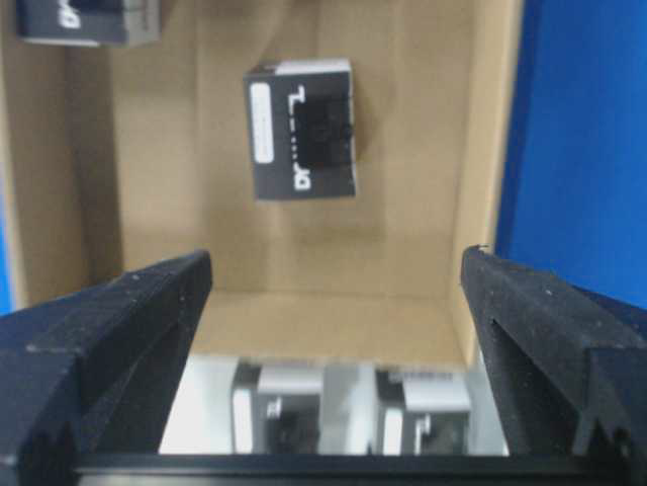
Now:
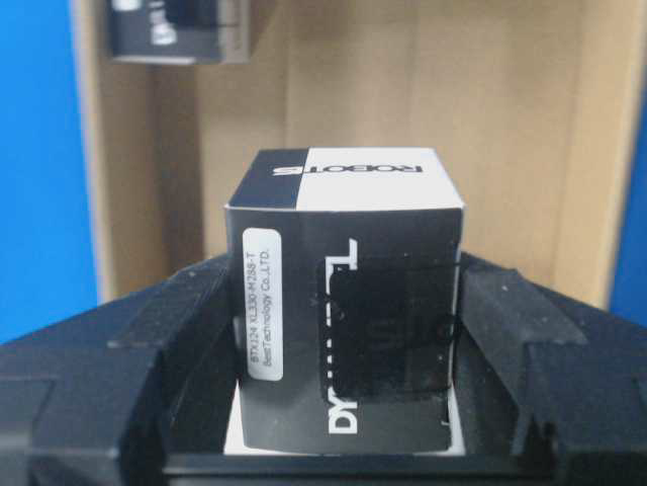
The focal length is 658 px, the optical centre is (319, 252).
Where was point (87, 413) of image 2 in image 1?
on the gripper
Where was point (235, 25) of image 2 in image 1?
[141, 8]
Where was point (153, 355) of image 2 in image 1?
on the gripper
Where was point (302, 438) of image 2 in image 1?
hidden
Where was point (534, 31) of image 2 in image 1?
[427, 16]
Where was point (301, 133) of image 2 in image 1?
[213, 104]
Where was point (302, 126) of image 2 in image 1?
[213, 102]
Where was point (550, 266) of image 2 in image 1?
[444, 233]
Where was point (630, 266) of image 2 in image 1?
[515, 233]
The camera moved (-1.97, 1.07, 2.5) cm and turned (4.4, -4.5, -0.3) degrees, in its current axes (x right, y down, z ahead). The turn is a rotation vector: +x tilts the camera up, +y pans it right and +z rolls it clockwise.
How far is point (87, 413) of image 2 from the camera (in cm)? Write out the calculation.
Same point in image 1: it moves with the camera, so can't triangulate
Estimated depth ≈ 8.0 cm
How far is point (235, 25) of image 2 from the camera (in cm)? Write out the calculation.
Same point in image 1: (141, 8)
Lens distortion: small
With the camera's turn undone = (141, 8) rotated by (-4.4, 4.5, 0.3) degrees = (200, 67)
Shift in y = 67 − 25 = 42 px
Pixels from centre = 67 − 252 = -185 px
Depth = (focal length × move down − pixels from centre × move ahead) ÷ shift = (658 × 1.07 − (-185) × 2.5) ÷ 42 = (704.06 − (-462.5)) ÷ 42 = 1166.56 ÷ 42 = 27.8 cm
